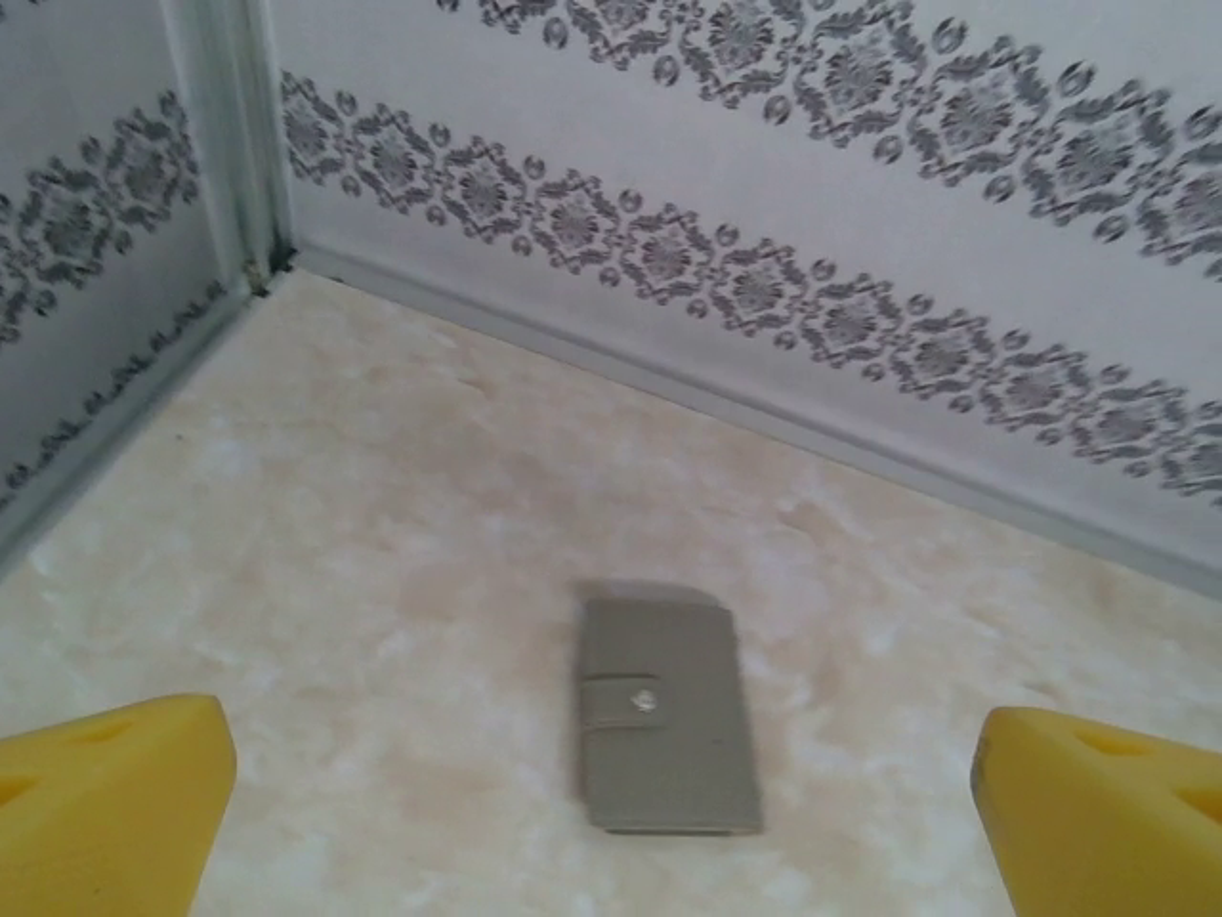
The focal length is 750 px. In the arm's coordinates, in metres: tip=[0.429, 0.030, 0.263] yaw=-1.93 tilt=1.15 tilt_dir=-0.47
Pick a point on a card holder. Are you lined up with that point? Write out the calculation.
Card holder: at (665, 717)
Going straight down, the gripper lands: below the picture
Error right in the picture ≈ 0.083 m
Error up in the picture ≈ 0.091 m
Picture right, in the arm's axes = (cos(yaw), sin(yaw)) = (cos(-1.93), sin(-1.93)) = (-0.352, -0.936)
Picture up, in the arm's axes = (-sin(yaw), cos(yaw)) = (0.936, -0.352)
Move = error right × picture right + error up × picture up = 0.083 × (-0.352, -0.936) + 0.091 × (0.936, -0.352) = (0.056, -0.110) m
Target = tip + move = (0.429, 0.030) + (0.056, -0.110) = (0.485, -0.080) m
Length of the move = √(0.056² + (-0.110)²) = 0.123 m
Lined up (within 0.02 m)? 0.123 ≥ 0.02, so no
